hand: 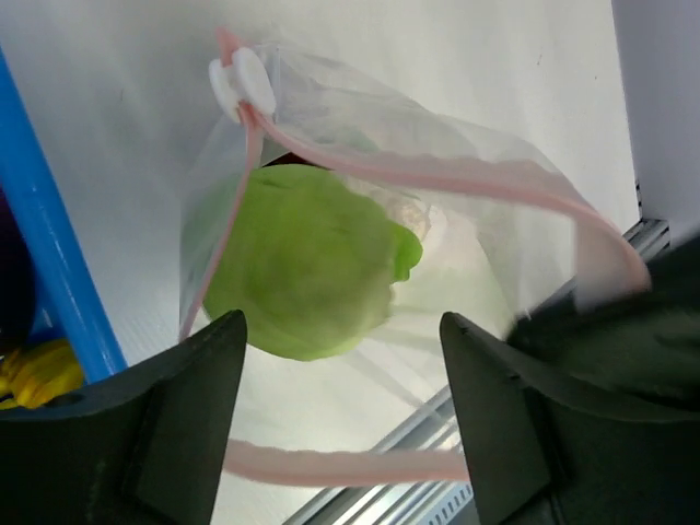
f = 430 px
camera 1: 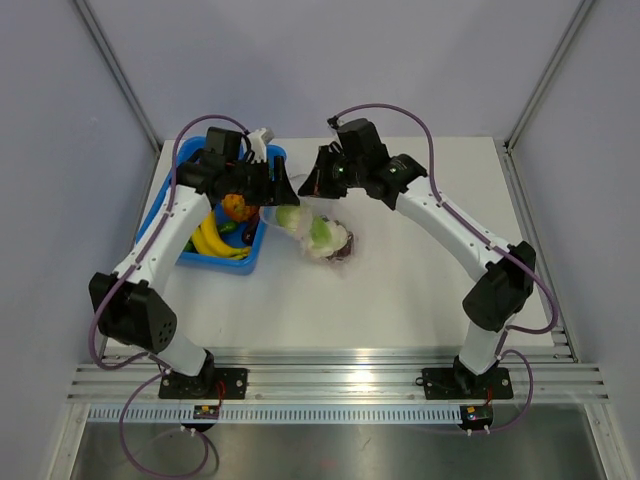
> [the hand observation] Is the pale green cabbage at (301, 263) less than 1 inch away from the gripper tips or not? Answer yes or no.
No
